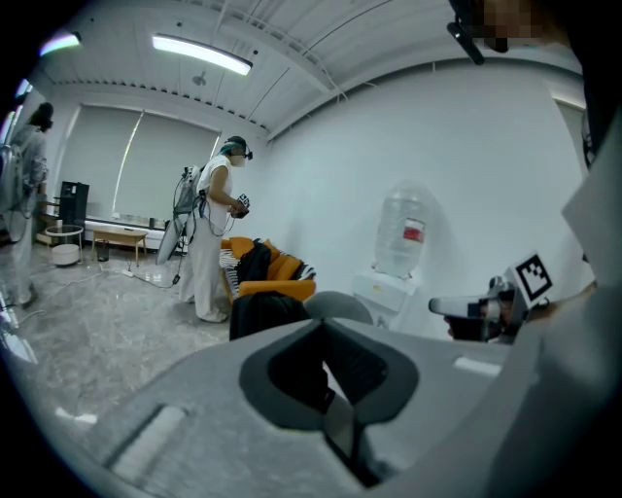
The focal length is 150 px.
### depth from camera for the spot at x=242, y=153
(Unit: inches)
45 inches.

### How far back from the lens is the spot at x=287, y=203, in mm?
1904 millimeters.

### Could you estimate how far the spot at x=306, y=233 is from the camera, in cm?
154 centimeters.

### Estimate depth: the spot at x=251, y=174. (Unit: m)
2.75 meters.

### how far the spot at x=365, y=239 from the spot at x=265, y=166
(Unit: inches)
106 inches.

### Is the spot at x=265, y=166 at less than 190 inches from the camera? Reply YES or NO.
YES.

